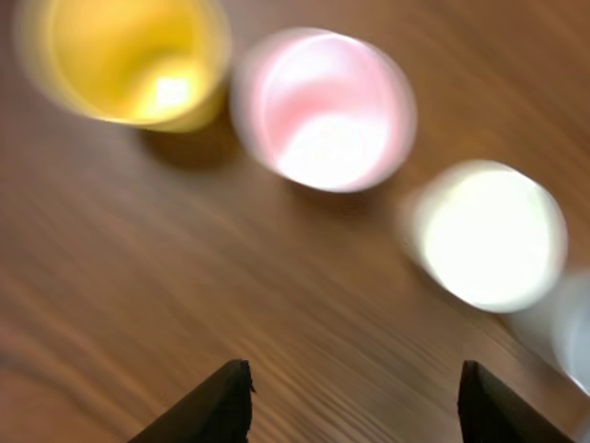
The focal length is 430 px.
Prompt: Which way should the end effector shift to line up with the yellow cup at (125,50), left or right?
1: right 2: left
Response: 2

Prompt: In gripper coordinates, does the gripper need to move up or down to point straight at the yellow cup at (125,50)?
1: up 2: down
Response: 1

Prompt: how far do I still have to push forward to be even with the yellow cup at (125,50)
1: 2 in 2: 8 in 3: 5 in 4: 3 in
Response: 2

